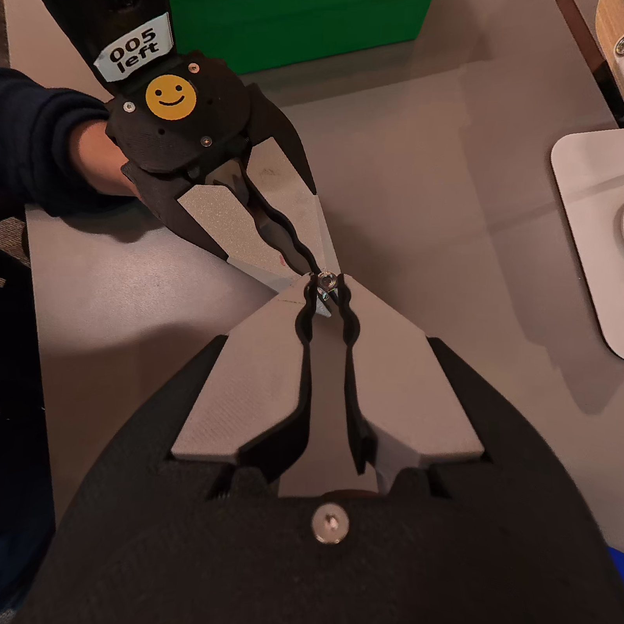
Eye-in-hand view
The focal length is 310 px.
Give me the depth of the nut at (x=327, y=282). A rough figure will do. The depth is 6 inches.
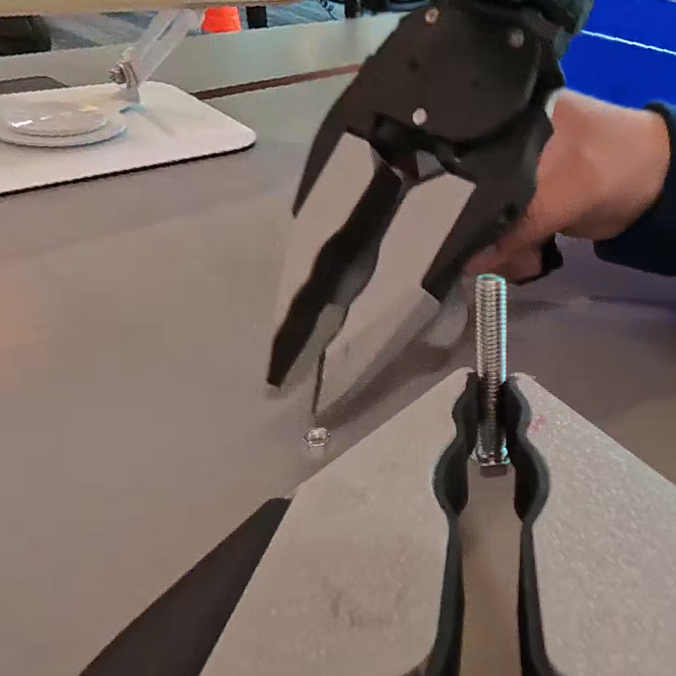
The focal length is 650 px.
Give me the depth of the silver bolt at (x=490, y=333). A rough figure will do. The depth is 5 inches.
